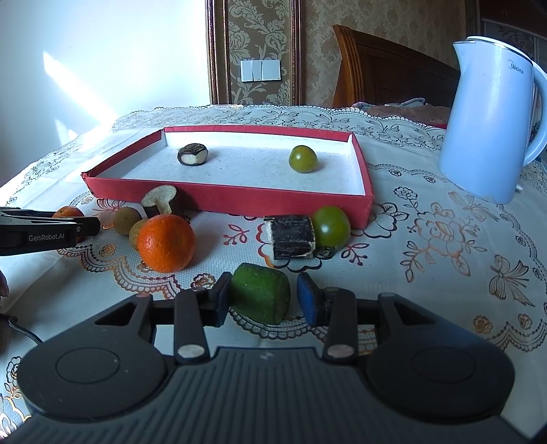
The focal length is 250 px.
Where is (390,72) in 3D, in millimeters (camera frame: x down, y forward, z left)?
(-809, 1128, -695)

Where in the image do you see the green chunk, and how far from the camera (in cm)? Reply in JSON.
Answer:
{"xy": [261, 296], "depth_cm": 12.3}

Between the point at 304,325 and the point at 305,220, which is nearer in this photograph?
the point at 304,325

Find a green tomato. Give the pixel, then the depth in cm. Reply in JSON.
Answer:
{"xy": [332, 227], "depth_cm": 18.0}

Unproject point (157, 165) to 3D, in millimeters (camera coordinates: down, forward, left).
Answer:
(-77, 345, 159)

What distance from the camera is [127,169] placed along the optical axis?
1.074 ft

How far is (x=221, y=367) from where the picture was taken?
50 mm

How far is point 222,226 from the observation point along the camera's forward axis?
8.91 inches

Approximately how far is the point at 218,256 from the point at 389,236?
0.148 meters

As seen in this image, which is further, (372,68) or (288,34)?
(372,68)

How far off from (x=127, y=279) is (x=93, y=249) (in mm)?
65

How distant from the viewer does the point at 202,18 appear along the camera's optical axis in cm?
70.4

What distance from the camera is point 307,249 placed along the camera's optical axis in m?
0.173

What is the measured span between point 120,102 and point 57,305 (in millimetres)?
912

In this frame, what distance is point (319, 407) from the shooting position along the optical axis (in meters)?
0.039

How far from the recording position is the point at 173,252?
6.49 inches

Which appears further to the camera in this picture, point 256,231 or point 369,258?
point 256,231

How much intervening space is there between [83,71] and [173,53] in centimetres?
35.9

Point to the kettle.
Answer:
[489, 116]

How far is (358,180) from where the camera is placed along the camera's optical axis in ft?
0.883
